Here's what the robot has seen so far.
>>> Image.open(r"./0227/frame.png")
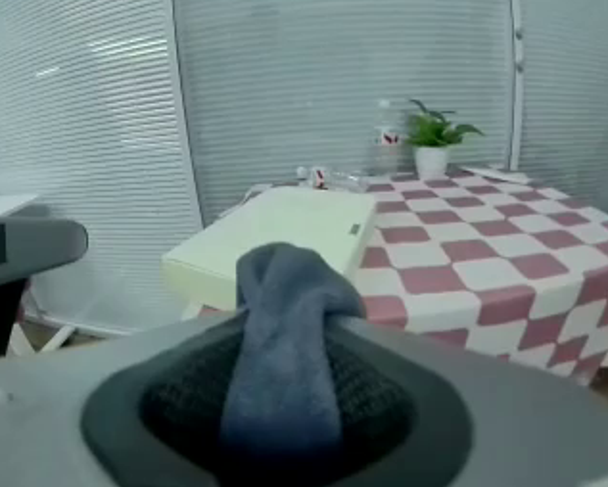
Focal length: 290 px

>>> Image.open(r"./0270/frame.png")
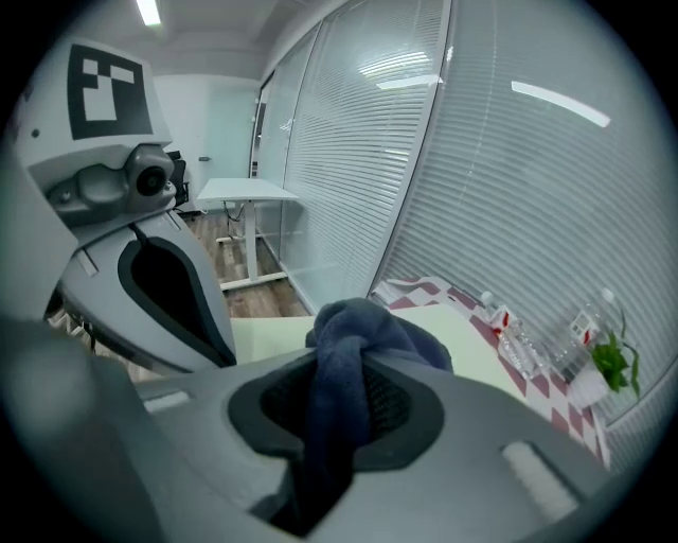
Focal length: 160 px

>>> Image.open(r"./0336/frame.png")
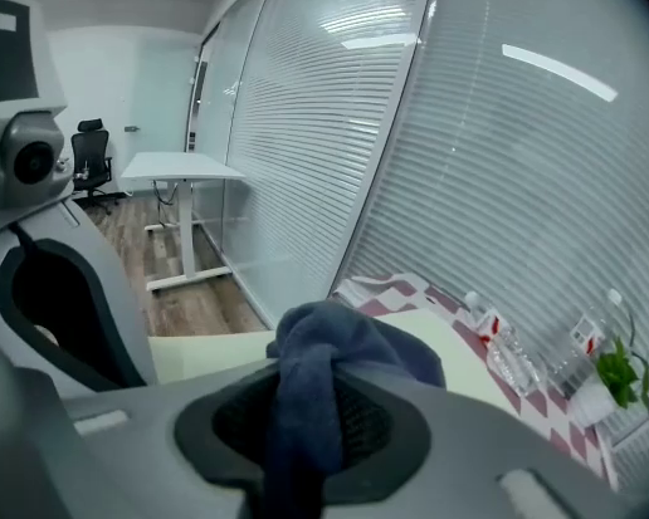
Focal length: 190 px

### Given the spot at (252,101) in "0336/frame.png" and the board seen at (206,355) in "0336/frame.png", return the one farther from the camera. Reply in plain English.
The spot at (252,101) in "0336/frame.png" is the farther one.

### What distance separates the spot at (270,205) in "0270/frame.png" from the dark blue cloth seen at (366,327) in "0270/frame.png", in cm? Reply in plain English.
I'd say 175.5 centimetres.

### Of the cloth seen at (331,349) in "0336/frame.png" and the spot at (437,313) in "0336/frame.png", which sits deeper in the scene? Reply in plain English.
The spot at (437,313) in "0336/frame.png" lies farther out.

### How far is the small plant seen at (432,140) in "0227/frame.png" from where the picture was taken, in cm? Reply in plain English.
It's roughly 73.8 centimetres from the lens.

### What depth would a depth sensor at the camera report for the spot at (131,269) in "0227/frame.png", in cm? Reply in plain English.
About 108.8 centimetres from the camera.

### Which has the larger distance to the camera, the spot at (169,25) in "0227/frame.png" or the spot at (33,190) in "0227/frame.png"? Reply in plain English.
Probably the spot at (33,190) in "0227/frame.png".

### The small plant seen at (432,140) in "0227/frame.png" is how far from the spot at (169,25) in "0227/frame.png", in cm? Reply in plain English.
Estimated: 85.2 centimetres.

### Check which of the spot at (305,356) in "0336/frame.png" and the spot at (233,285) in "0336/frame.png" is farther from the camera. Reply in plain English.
The spot at (233,285) in "0336/frame.png" is farther.

